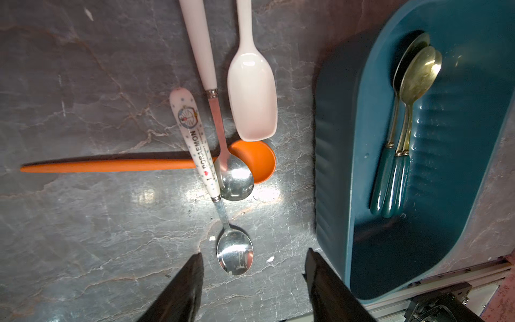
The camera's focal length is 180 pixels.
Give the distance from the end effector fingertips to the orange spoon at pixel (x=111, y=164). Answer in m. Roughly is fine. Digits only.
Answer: 0.12
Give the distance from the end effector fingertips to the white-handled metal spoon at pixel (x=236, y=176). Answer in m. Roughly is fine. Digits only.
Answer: 0.07
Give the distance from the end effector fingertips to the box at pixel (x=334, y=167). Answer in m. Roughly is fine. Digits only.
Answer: 0.09
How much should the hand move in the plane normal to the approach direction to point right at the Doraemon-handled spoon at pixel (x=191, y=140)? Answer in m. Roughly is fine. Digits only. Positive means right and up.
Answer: (-0.04, 0.04)
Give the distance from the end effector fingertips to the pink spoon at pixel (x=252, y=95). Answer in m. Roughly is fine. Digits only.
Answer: 0.11
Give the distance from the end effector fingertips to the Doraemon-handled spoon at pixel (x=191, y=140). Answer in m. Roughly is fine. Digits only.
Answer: 0.08
